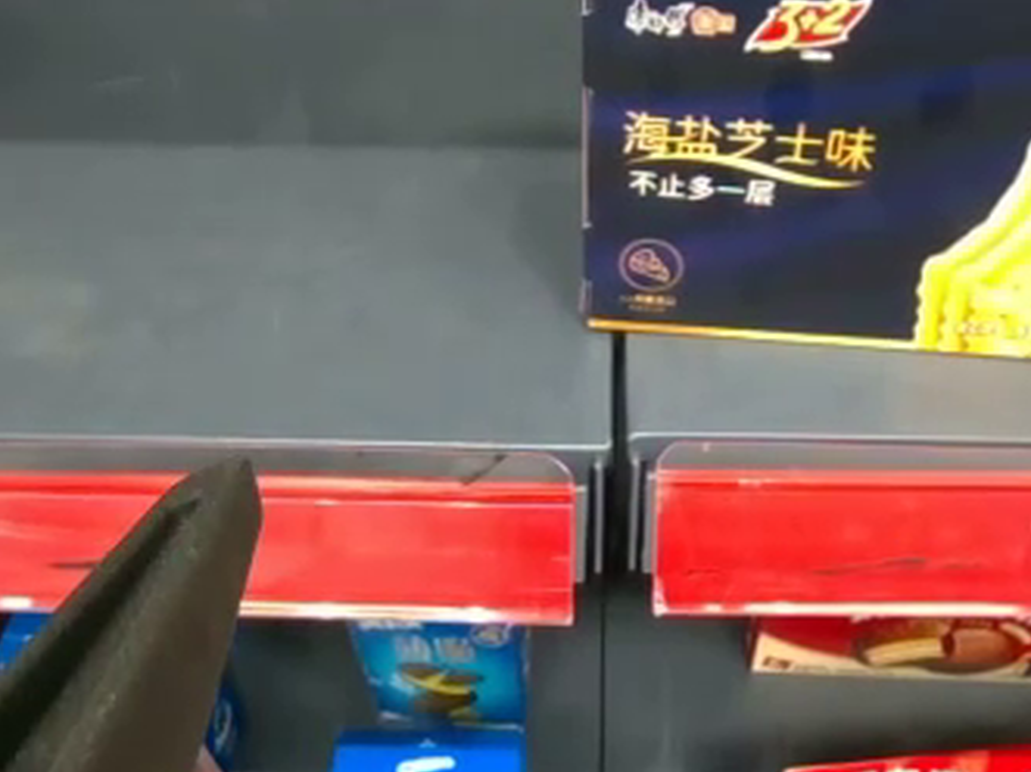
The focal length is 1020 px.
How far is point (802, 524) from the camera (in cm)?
25.9
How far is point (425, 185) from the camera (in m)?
0.332
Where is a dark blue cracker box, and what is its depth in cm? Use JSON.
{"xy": [446, 667], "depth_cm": 60.3}
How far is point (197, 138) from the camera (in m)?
0.352
